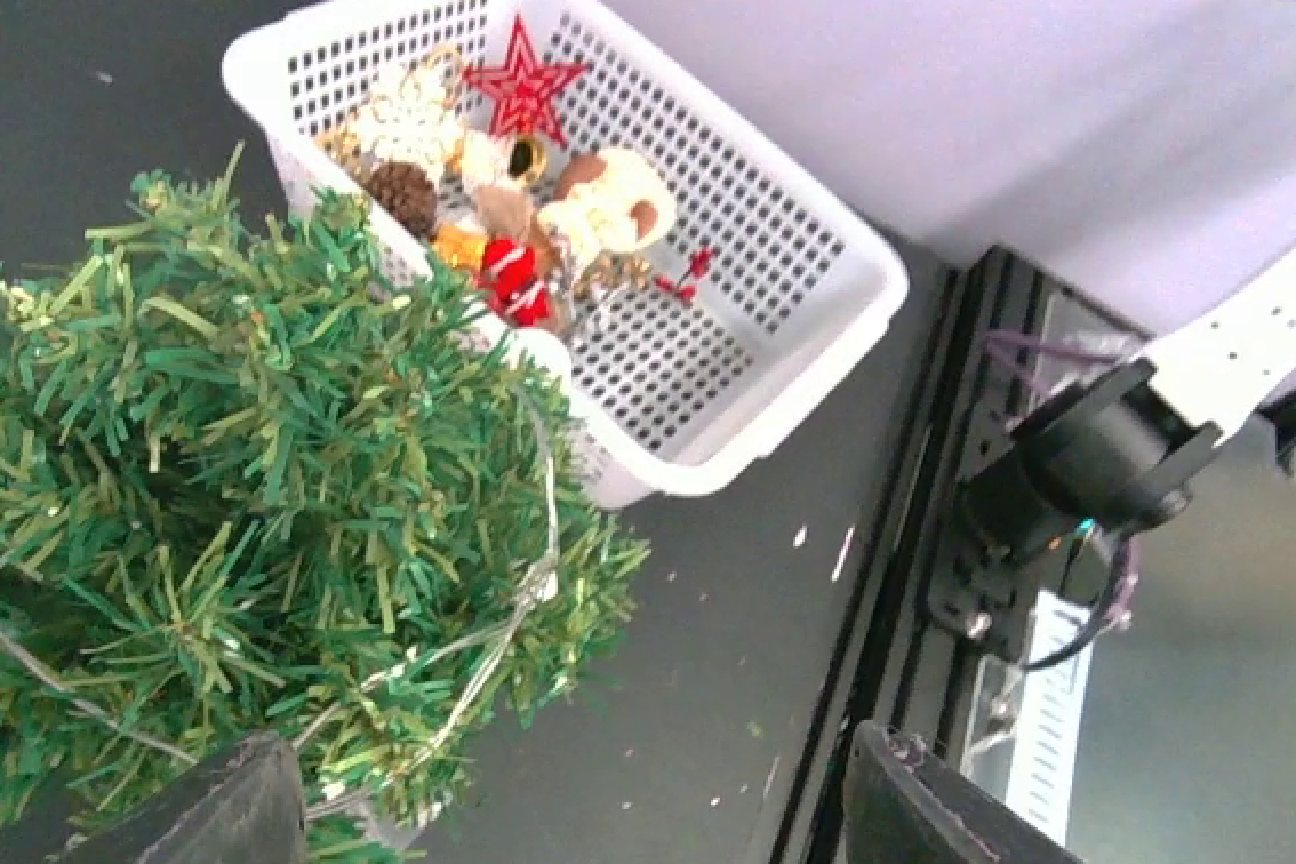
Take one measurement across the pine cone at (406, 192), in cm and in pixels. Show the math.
Physical span ≈ 4.9 cm
Edges: (380, 166), (435, 221)
Apparent span = √((435 − 380)² + (221 − 166)²) = 78 px
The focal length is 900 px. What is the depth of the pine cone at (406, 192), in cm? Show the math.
Depth = focal length × physical span ÷ apparent span = 900 × 4.9 ÷ 78 = 56.5 cm
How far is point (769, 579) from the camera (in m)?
0.530
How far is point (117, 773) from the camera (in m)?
0.198
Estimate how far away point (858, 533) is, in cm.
57.1
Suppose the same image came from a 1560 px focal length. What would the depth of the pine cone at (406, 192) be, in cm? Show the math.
Depth = focal length × physical span ÷ apparent span = 1560 × 4.9 ÷ 78 = 98.0 cm
